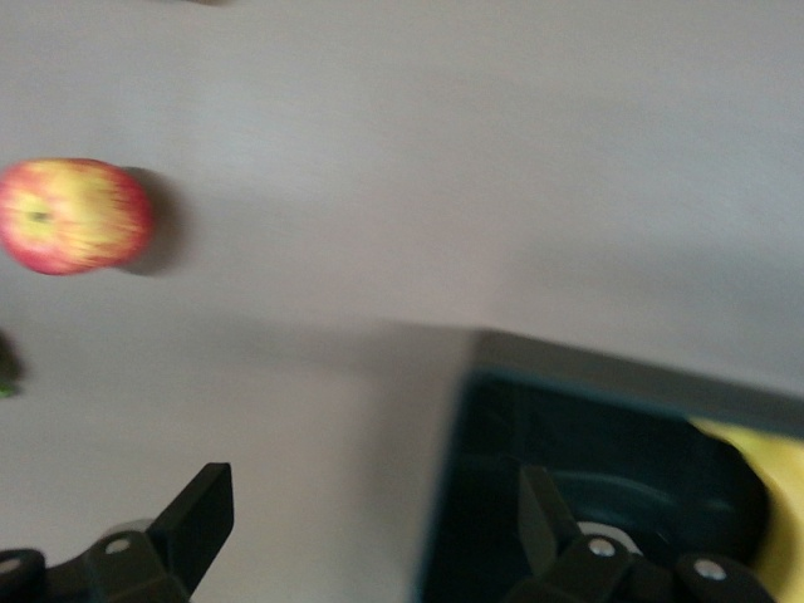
- You're looking through the wrist camera. How would you move to aim straight at the apple at pixel (77, 216)? Round it. Use a full sentence.
- Pointing the fingers straight at the apple at pixel (77, 216) calls for a shift of 0.17 meters left and 0.10 meters up.
- How far forward must the end effector still travel before its fingertips come level with the apple at pixel (77, 216)? Round it. Use a full sentence.
- For the fingertips to be even with the apple at pixel (77, 216), the arm must advance 0.11 meters.
